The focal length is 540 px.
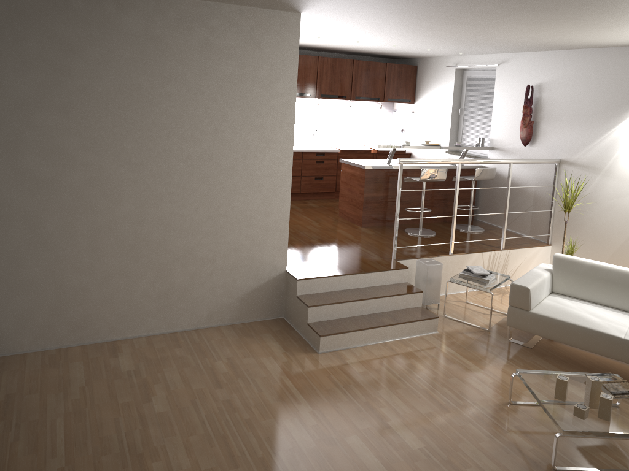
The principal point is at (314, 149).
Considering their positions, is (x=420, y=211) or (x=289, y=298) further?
(x=420, y=211)

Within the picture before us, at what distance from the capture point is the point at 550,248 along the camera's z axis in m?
6.53

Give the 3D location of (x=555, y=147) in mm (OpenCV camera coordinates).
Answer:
(2914, -25, 6502)

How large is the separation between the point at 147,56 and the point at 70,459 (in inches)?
109

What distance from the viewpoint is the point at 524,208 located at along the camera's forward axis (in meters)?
6.92

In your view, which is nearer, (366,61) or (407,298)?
(407,298)

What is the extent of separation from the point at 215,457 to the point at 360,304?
2.02m

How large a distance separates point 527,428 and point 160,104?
3.53 metres

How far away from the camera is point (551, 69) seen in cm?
656

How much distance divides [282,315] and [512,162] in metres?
3.10

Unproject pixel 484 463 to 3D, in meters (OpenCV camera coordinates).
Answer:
(1.00, 1.84, 3.15)

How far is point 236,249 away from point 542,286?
108 inches

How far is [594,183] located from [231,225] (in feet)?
13.4

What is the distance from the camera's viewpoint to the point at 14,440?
3114 millimetres

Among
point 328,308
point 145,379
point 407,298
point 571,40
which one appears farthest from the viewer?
point 571,40

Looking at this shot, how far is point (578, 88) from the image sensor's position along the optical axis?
6.22 metres

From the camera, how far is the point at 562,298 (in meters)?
4.86

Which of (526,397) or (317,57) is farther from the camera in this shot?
(317,57)

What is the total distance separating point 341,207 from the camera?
7.31 meters

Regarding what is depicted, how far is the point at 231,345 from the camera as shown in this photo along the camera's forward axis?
442cm

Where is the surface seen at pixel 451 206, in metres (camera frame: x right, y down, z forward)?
(1.89, 0.79, 7.44)

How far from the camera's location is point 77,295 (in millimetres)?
4224

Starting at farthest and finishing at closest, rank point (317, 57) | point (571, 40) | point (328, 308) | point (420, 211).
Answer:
point (317, 57), point (420, 211), point (571, 40), point (328, 308)
